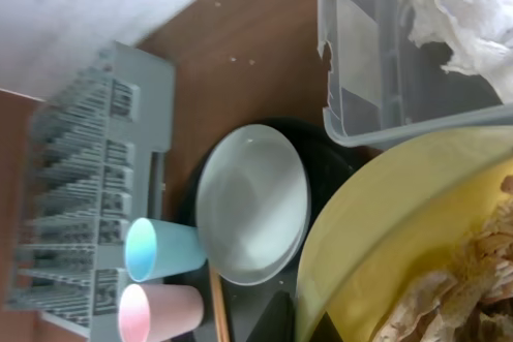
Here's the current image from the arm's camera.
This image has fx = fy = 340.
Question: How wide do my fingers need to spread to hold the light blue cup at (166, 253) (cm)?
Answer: 9.4

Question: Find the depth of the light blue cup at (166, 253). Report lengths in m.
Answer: 0.402

